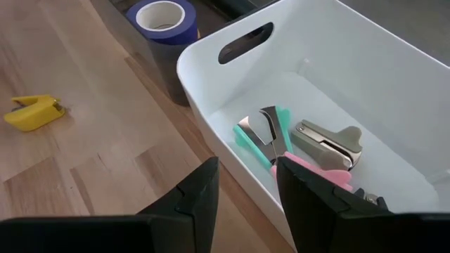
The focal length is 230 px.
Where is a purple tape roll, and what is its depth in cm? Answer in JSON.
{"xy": [162, 17], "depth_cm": 21.6}
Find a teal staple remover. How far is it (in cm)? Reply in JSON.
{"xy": [265, 149], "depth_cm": 17.8}
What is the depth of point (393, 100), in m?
0.177
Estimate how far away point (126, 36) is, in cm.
23.3
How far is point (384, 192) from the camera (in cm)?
18.1
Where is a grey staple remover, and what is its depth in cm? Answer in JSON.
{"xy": [327, 140], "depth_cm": 17.7}
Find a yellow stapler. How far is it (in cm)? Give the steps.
Position in the image: (31, 112)
Endpoints: (32, 95), (36, 128)
Span in the image = sqrt((36 - 32)^2 + (128 - 95)^2) = 33 px
Actual span: about 2.9 cm
Distance from the camera = focal length * actual span / span in the image = 230 * 2.9 / 33 = 20.2 cm
